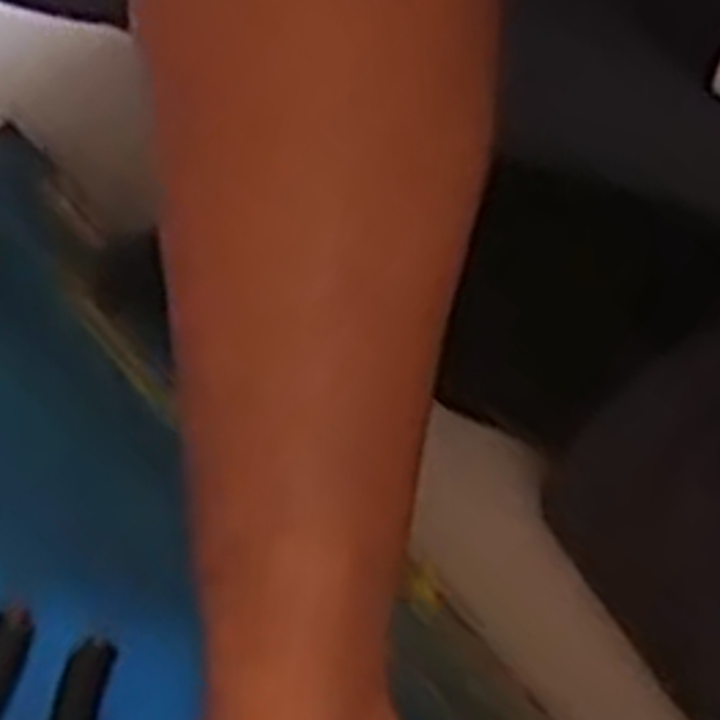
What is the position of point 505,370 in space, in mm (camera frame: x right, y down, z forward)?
(50, 4, 609)

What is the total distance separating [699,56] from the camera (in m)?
0.491

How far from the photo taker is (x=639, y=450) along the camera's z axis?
1.955 feet

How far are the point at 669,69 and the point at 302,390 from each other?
148mm

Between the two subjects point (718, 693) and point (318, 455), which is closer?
point (318, 455)

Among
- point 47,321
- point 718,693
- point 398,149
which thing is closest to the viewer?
point 398,149

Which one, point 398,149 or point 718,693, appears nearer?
point 398,149

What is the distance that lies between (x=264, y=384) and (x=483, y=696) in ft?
0.568

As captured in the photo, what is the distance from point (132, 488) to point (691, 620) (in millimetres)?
195

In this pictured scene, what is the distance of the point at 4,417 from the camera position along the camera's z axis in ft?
2.022

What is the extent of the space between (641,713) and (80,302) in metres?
0.246

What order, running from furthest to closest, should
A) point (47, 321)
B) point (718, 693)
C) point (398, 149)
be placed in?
point (47, 321), point (718, 693), point (398, 149)

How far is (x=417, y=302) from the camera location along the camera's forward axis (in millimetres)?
461

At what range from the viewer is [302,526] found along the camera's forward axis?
0.458 m

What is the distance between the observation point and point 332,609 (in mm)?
464

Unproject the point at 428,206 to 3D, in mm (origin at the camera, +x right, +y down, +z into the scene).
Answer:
(17, -39, 449)

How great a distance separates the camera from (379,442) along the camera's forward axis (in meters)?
0.465

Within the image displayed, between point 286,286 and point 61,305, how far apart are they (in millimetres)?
209

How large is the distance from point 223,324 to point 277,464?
41mm

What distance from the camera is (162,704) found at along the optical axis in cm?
59.8

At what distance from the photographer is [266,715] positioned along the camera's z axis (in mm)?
458

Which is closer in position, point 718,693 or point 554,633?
point 718,693

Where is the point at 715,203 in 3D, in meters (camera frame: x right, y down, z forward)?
(0.115, -0.050, 0.582)
